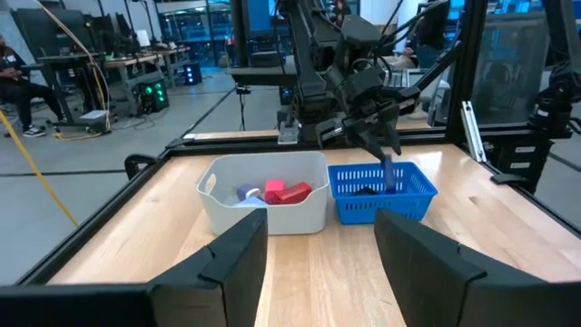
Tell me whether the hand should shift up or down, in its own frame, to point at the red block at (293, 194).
Down.
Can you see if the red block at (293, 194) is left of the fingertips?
Yes.
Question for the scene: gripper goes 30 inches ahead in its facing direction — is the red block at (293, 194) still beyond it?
No.
